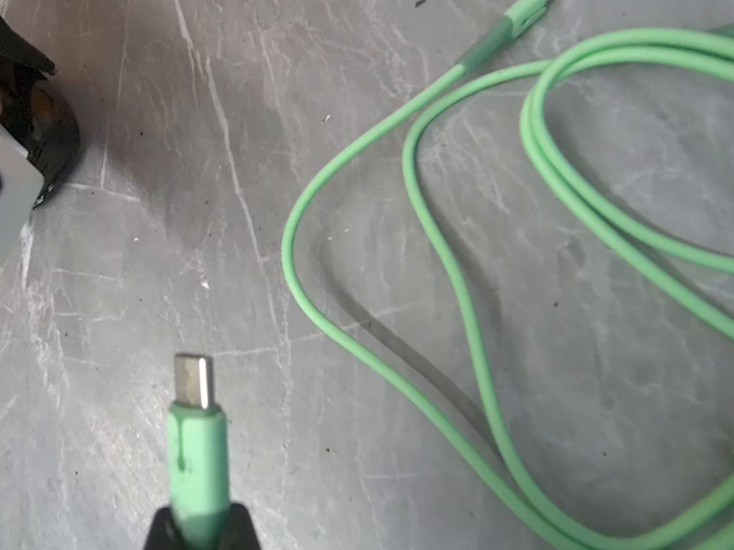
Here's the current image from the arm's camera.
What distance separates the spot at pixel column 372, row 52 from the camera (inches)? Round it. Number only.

8

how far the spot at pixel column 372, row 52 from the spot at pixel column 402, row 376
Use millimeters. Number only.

102

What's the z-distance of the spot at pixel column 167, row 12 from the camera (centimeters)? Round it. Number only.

22

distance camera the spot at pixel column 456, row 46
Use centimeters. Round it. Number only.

19

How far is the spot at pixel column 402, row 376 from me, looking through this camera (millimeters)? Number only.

178

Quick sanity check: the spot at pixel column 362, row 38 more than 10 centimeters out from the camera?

Yes.

